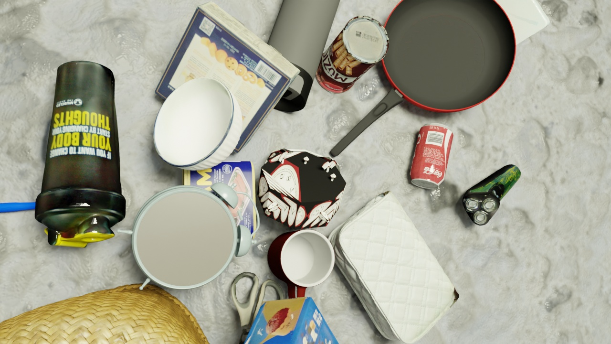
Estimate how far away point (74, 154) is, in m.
0.484
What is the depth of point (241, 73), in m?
0.563
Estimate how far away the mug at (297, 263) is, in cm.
59.6
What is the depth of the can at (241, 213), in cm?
59.4
